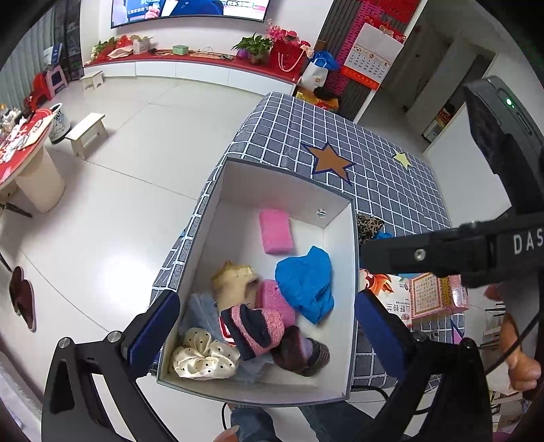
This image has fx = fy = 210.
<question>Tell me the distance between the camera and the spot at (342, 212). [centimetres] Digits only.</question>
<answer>32.7</answer>
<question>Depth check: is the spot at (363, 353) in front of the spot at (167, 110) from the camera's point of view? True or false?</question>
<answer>true</answer>
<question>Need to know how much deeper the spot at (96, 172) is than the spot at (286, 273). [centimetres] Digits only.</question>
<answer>63.4</answer>
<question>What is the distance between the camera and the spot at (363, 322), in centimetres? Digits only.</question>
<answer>9.3</answer>
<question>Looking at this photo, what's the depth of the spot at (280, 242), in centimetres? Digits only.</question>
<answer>32.0</answer>
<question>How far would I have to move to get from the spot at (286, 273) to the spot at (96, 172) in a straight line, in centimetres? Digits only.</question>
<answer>129.2</answer>
